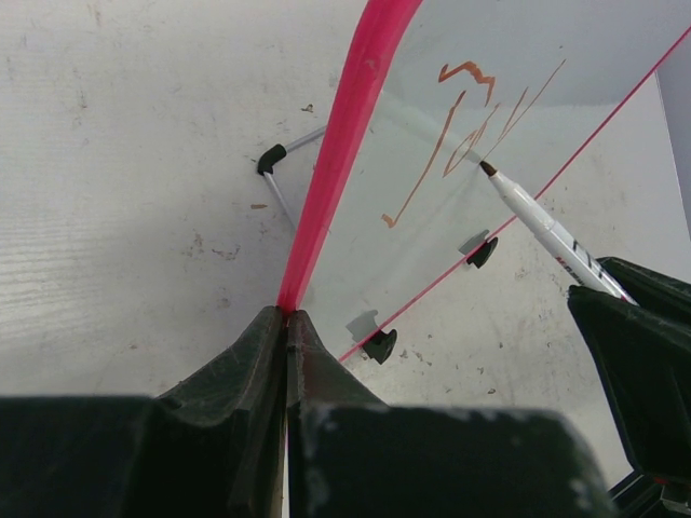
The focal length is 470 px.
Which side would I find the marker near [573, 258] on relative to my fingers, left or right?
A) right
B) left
A) right
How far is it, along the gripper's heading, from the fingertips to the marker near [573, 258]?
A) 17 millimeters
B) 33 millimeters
B) 33 millimeters
